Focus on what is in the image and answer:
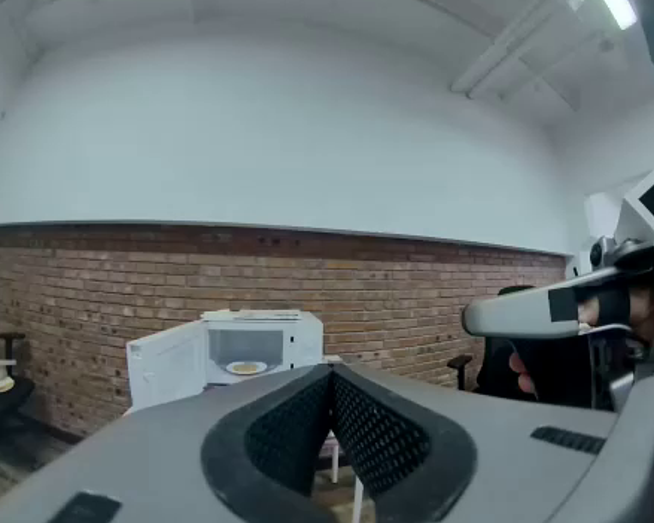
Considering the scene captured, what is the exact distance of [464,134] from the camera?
1.46 m

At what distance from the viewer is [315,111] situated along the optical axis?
1162 millimetres

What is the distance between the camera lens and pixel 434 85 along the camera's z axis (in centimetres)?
144.6

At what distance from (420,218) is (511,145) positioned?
5.032 feet

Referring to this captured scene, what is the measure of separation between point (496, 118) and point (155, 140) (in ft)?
9.09

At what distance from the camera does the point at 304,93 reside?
1.16 m

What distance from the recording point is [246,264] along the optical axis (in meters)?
1.15

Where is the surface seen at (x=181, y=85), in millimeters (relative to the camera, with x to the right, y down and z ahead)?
(-877, -1038, 978)

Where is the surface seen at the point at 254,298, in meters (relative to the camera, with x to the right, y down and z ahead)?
(-0.382, 0.197, 1.142)

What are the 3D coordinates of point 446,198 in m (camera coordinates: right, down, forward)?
(0.784, -0.407, 1.339)

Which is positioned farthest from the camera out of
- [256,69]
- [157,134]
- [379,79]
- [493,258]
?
[493,258]

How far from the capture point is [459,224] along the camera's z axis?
135.1 centimetres

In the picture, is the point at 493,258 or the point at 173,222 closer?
the point at 173,222

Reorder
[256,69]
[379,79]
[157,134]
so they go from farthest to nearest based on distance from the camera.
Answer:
1. [379,79]
2. [256,69]
3. [157,134]

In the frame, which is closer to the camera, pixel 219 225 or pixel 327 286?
pixel 219 225

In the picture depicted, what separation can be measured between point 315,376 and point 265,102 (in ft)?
4.70

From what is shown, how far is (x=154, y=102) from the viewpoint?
0.94 m

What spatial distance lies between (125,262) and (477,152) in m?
2.51

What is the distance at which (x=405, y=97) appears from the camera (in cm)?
134.7

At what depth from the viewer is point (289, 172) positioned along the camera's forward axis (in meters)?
1.10

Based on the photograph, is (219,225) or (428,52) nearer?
(219,225)

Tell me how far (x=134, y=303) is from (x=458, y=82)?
9.264 ft

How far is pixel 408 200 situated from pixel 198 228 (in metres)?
1.20
